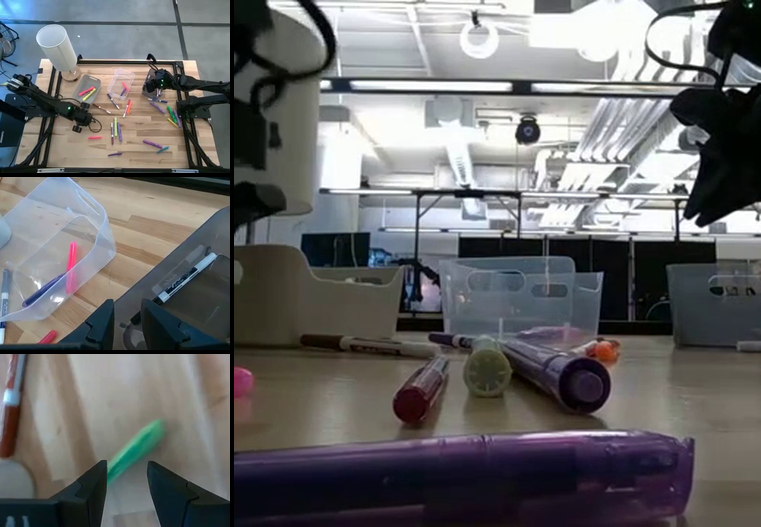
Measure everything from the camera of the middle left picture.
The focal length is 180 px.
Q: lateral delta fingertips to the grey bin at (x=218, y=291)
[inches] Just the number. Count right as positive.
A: 4.7
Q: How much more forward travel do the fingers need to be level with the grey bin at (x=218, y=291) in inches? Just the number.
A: 3.9
